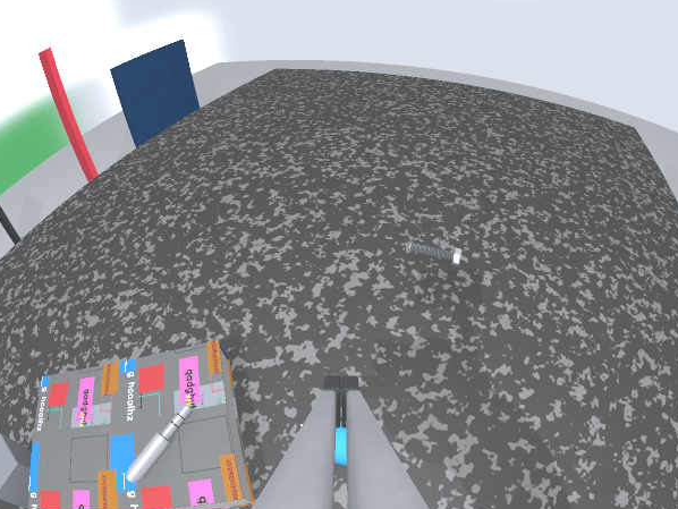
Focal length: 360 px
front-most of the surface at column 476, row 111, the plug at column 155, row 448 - the plug at column 155, row 448
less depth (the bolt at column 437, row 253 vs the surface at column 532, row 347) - the surface at column 532, row 347
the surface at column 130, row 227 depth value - 0.444 m
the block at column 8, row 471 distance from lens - 0.160 m
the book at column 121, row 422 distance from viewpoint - 0.217 m
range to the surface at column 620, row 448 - 0.195 m
